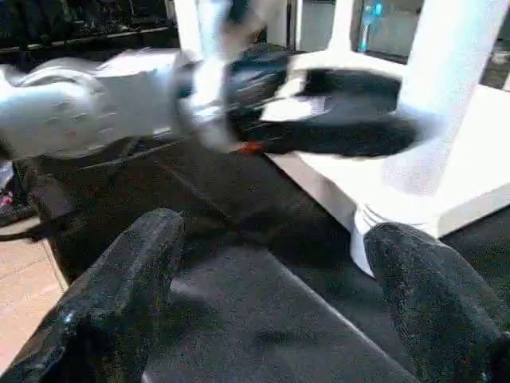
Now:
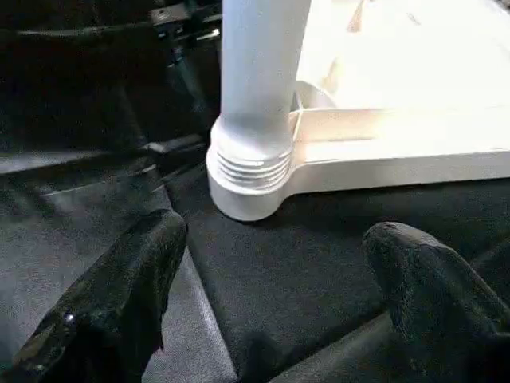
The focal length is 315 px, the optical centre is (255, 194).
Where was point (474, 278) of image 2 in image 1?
on the gripper
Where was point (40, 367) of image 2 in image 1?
on the gripper
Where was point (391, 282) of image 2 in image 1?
on the gripper
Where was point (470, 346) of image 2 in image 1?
on the gripper
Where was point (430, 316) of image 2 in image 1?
on the gripper
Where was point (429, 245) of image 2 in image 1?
on the gripper
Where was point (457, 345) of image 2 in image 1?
on the gripper
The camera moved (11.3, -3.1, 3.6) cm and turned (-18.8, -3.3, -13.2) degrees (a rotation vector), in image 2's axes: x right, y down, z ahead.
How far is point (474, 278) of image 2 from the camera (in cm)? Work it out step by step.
Same point in image 1: it moves with the camera, so can't triangulate
Estimated depth ≈ 6.7 cm
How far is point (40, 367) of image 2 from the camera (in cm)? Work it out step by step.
Same point in image 1: it moves with the camera, so can't triangulate
Estimated depth ≈ 4.9 cm
